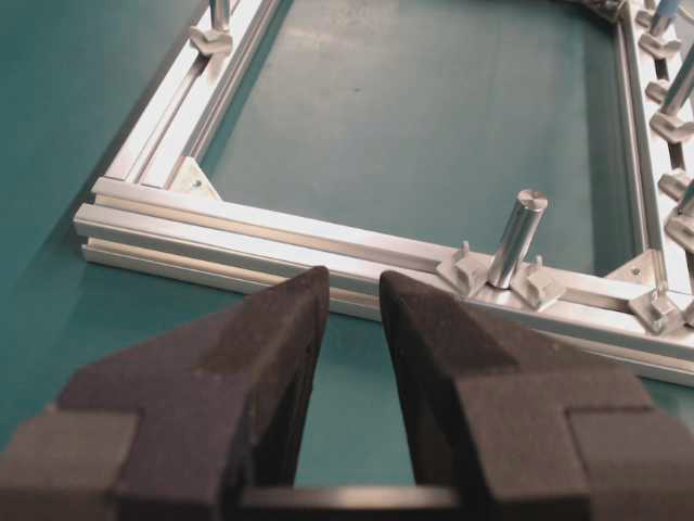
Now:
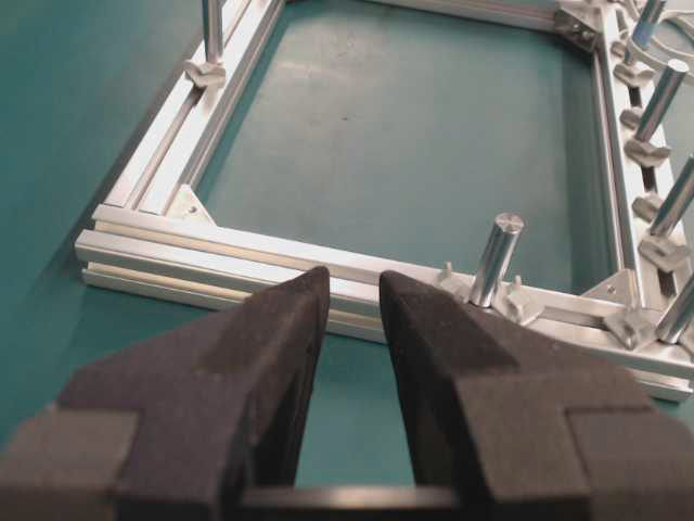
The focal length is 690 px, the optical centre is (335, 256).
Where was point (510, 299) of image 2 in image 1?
[530, 280]
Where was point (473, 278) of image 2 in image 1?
[491, 258]
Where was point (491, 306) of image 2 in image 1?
[510, 288]
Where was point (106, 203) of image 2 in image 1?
[107, 176]
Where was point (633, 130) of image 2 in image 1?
[660, 104]
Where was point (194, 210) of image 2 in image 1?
[199, 184]
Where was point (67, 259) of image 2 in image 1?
[67, 233]
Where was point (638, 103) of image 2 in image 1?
[664, 76]
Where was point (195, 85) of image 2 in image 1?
[201, 53]
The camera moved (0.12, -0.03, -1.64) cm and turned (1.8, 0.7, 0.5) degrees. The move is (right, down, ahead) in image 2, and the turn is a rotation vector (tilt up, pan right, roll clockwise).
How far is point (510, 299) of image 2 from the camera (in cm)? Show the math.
Same point in image 1: (530, 280)
Lens distortion: small
Corrected for the turn = (530, 280) rotated by (-1.8, -0.7, -0.5) degrees = (522, 300)
Disparity in x = 522 - 510 = 12 px
Pixels from centre = 522 - 335 = 187 px
Depth = (focal length * move right - pixels from centre * move ahead) / disparity = (690 * 0.12 - 187 * (-1.64)) / 12 = (82.8 - (-306.68)) / 12 = 389.48 / 12 = 32.5 cm
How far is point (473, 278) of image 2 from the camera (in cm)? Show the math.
Same point in image 1: (491, 258)
Lens distortion: small
Corrected for the turn = (491, 258) rotated by (-1.8, -0.7, -0.5) degrees = (482, 278)
Disparity in x = 482 - 473 = 9 px, too small to triangulate
Depth by eye: about 33.5 cm
